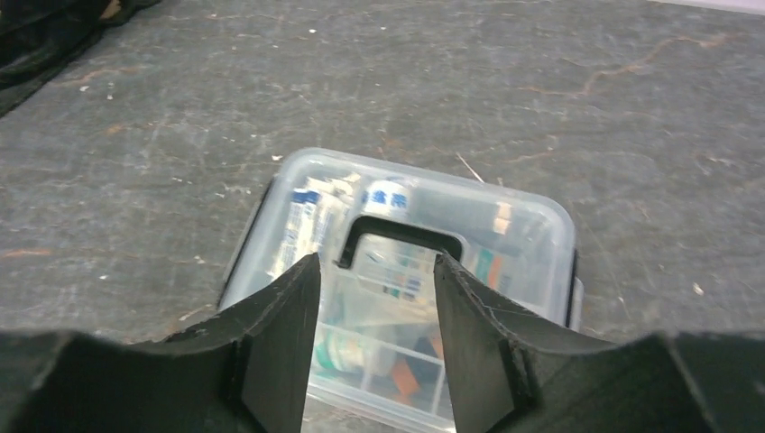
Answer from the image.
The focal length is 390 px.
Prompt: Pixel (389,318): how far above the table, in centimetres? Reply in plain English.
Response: Measured up from the table, pixel (389,318) is at 13 cm.

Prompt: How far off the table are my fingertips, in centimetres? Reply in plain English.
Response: To bring its tips level with the table, the hand must descend 24 cm.

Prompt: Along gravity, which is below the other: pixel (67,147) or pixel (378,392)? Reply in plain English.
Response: Of pixel (67,147) and pixel (378,392), pixel (67,147) is lower.

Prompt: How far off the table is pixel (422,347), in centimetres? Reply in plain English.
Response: Pixel (422,347) is 13 cm above the table.

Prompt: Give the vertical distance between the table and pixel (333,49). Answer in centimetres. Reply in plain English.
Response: Measured up from the table, pixel (333,49) is at 0 cm.

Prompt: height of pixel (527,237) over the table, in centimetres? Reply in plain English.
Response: Relative to the table, the height of pixel (527,237) is 13 cm.

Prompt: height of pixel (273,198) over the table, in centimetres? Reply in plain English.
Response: Relative to the table, the height of pixel (273,198) is 13 cm.

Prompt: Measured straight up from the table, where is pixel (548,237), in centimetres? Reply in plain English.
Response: Measured up from the table, pixel (548,237) is at 13 cm.

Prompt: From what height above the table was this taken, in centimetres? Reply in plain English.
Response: The camera is 38 cm above the table.

